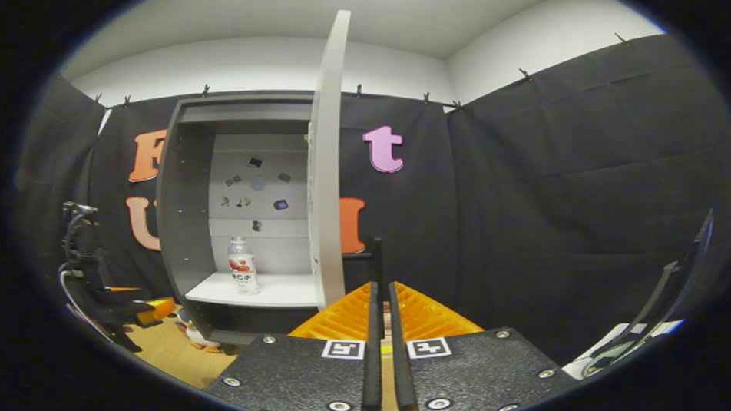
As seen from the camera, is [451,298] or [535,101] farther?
[451,298]

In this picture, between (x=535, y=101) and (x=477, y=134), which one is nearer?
(x=535, y=101)

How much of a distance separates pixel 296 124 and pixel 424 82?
160.0 cm

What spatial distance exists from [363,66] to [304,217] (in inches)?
55.63

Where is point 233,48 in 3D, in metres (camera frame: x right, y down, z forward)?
(-1.015, -1.302, 1.265)

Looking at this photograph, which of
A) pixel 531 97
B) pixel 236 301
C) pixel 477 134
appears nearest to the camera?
pixel 236 301

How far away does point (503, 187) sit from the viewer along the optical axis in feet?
2.963

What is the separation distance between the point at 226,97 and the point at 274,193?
1.335ft

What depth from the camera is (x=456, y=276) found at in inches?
41.78

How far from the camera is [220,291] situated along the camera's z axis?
0.588 metres

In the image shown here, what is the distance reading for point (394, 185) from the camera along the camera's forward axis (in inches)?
39.73

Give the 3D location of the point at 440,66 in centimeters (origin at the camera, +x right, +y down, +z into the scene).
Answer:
(67.5, -143.2, 182.3)

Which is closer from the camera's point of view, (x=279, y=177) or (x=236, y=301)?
(x=236, y=301)

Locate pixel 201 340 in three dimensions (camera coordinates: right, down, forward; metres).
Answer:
(-0.504, 0.478, 0.509)

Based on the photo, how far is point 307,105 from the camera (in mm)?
583

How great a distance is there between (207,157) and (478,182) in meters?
1.086

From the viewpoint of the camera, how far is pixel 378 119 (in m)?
1.022

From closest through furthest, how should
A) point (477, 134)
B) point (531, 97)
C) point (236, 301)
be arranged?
point (236, 301), point (531, 97), point (477, 134)

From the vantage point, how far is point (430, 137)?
3.456ft

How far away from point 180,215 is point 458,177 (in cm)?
111.6

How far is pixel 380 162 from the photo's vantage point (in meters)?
1.003

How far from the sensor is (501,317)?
2.818 ft

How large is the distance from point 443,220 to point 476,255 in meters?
0.247
